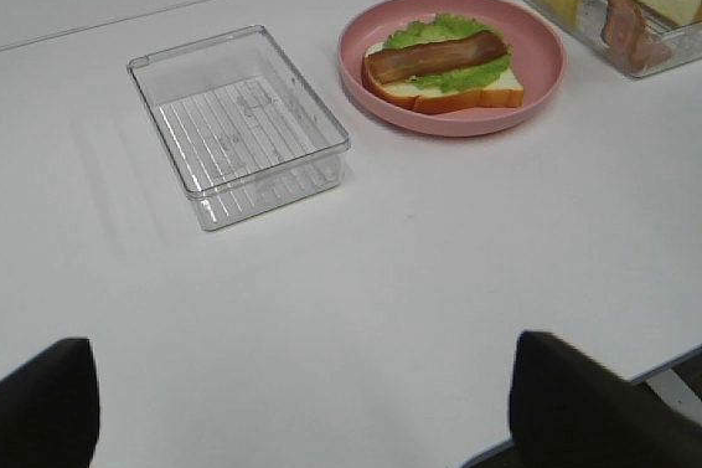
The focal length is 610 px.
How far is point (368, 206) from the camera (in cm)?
48.6
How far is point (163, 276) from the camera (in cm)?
44.6
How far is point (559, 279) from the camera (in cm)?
43.2
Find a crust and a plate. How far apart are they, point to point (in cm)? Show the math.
Crust: pixel (430, 106), depth ≈ 54.3 cm
Plate: pixel (537, 51), depth ≈ 58.6 cm
Offset in the image plane ≈ 12.4 cm
Depth offset = 58.6 − 54.3 = 4.3 cm
Distance = √(offset in the image plane² + depth offset²) = √(12.4² + 4.3²) = 13.1 cm
